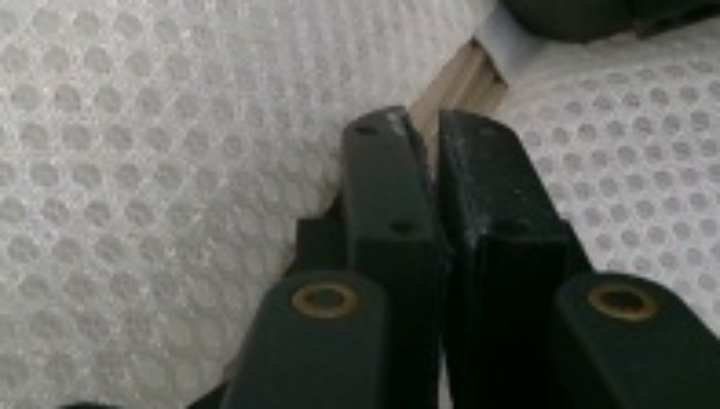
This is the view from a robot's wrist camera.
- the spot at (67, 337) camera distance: 9.9cm
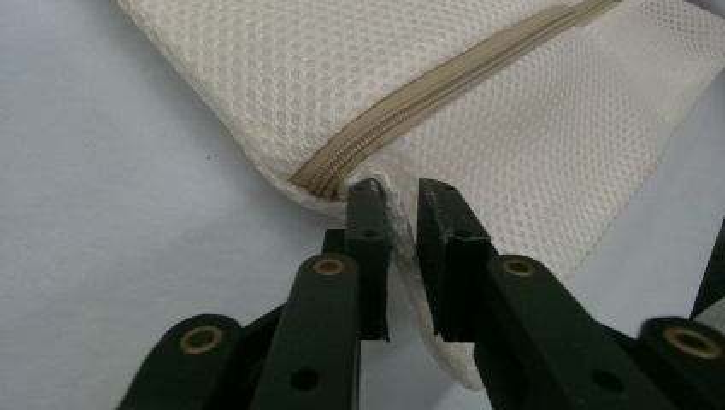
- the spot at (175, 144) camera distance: 11.5cm
